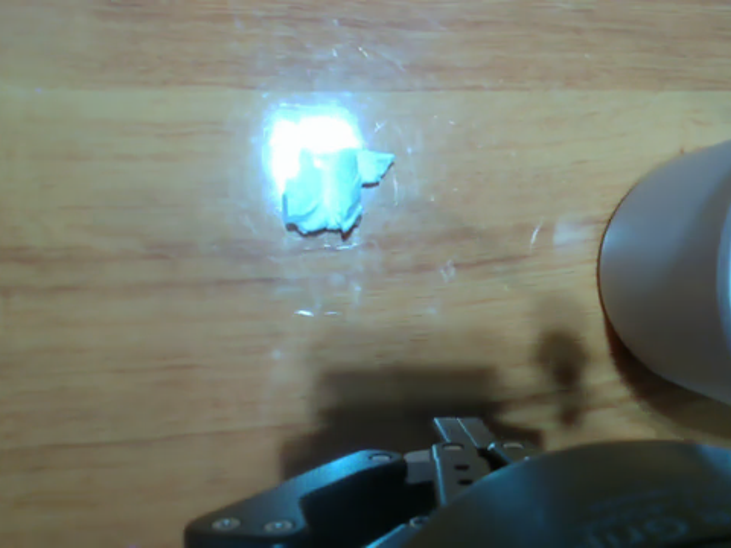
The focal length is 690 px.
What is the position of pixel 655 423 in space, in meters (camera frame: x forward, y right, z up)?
(0.379, 0.156, -0.081)

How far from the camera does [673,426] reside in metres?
0.380

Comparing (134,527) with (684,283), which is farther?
(134,527)

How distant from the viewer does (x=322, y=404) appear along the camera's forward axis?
1.208ft

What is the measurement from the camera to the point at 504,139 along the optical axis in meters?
0.371

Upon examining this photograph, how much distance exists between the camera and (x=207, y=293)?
1.194ft

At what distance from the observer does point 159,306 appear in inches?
14.27

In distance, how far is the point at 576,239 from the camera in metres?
0.374

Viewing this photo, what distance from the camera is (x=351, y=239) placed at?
36.8 cm

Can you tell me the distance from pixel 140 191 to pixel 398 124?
0.141m

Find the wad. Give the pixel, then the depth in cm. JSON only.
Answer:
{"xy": [323, 181], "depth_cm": 35.9}

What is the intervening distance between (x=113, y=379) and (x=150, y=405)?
24 millimetres

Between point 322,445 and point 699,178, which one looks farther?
point 322,445

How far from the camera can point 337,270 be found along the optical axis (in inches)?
14.47

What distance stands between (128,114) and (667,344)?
288mm

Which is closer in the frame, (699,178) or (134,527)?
(699,178)

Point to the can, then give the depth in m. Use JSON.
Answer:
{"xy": [711, 289], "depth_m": 0.257}

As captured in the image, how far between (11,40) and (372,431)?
11.06 inches

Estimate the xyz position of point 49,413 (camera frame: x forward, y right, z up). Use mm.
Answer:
(360, -168, -74)
